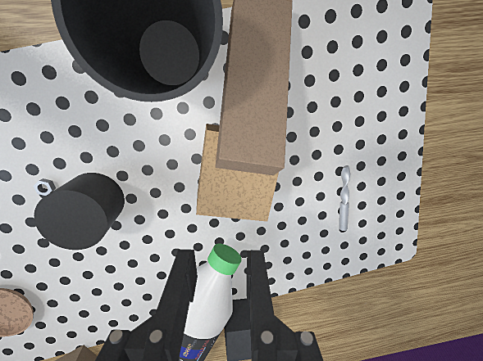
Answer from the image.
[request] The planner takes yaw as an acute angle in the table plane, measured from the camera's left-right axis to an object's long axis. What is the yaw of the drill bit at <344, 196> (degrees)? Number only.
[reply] 84
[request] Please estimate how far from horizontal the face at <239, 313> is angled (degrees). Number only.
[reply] 90
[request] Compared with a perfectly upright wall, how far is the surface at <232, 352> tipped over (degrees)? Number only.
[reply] 90
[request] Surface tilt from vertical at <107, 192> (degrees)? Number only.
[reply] 0
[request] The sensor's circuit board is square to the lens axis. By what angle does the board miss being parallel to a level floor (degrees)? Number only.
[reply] 20
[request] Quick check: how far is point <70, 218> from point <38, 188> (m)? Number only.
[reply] 0.06
